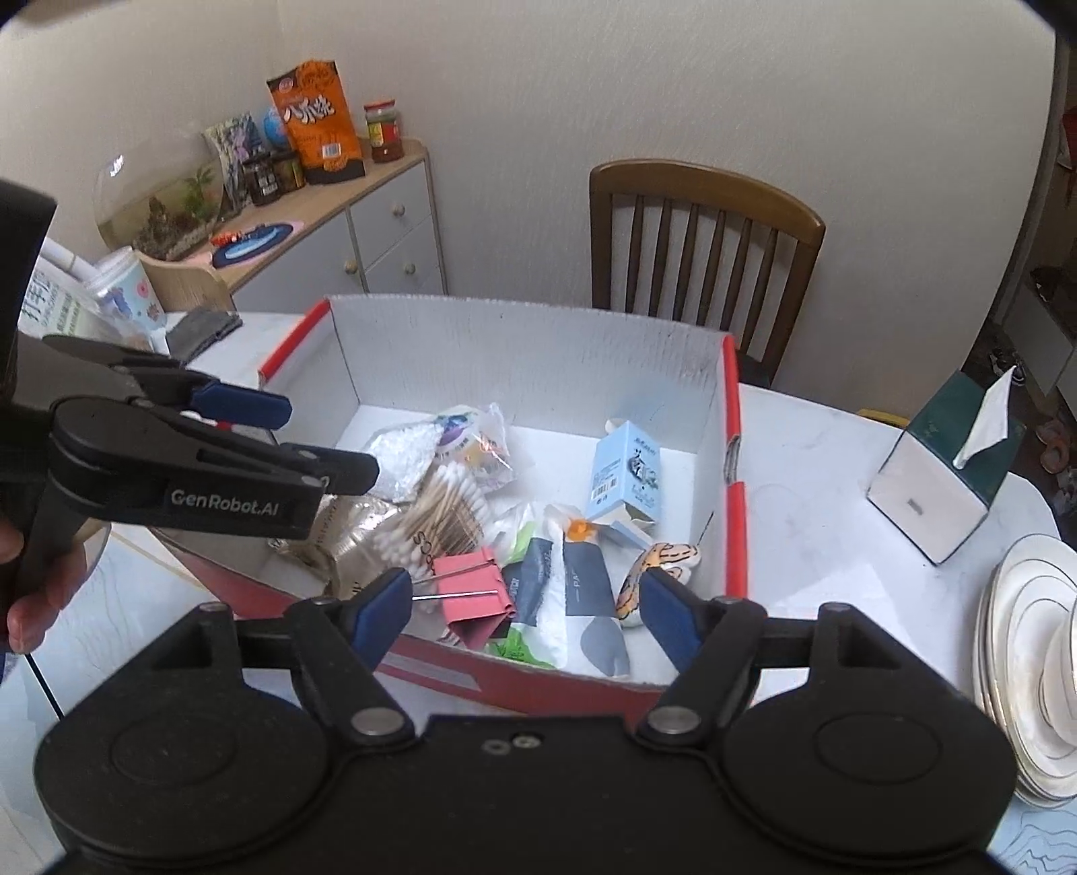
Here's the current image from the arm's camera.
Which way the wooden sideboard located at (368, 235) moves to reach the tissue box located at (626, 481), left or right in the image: right.
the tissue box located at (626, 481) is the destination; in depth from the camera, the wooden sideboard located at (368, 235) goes closer
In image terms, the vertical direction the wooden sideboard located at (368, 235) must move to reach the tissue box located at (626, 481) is down.
